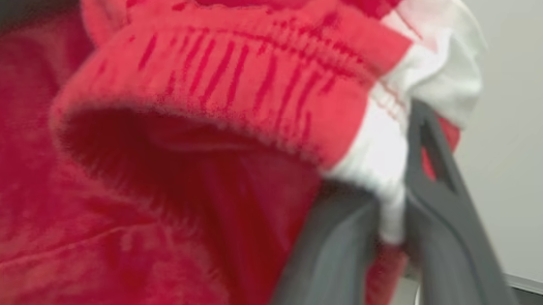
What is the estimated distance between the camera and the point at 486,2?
52.1 centimetres

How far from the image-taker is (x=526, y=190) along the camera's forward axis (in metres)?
0.602

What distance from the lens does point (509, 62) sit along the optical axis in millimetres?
538

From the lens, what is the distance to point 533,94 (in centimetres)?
54.0
